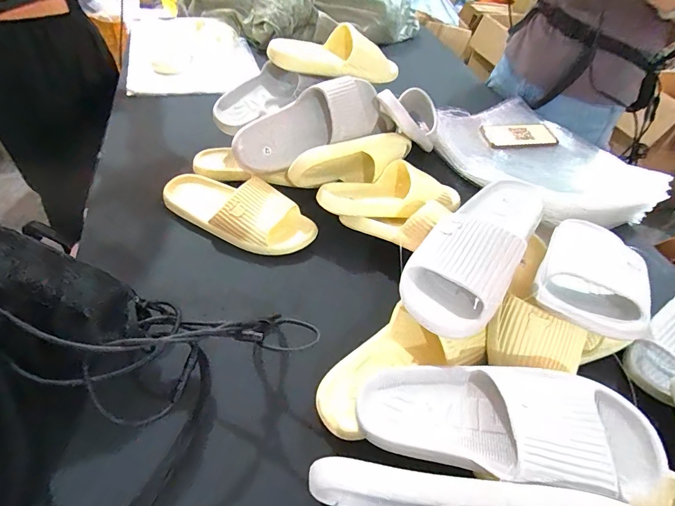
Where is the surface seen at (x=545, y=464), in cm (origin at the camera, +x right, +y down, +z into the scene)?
(16.2, 16.6, 30.5)

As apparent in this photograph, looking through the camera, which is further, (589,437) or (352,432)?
(352,432)

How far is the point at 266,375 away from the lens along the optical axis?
1.496ft

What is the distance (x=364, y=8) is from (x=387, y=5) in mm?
99

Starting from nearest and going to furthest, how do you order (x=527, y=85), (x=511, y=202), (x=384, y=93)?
(x=511, y=202)
(x=384, y=93)
(x=527, y=85)

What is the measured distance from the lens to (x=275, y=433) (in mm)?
428

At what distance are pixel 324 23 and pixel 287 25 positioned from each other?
0.438ft

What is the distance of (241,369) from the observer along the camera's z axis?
0.45 meters

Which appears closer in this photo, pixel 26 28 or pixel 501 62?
pixel 26 28

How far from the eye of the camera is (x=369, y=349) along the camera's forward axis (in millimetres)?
463

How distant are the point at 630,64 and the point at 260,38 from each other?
93.8cm

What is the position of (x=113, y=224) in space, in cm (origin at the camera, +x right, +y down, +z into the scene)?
(-36.1, -4.6, 63.3)

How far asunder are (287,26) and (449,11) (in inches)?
65.68

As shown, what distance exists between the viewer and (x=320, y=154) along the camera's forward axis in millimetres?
607

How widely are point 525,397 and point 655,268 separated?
0.47 m

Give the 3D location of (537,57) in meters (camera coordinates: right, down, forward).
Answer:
(0.476, -0.466, 0.931)

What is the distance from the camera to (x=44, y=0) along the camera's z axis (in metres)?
0.83

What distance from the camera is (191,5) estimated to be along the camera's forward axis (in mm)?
1191

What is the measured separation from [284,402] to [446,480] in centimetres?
19.7

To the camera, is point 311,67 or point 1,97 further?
point 1,97

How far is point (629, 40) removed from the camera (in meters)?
0.80

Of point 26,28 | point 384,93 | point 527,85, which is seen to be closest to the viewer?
point 384,93

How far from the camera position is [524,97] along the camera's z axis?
3.185 feet
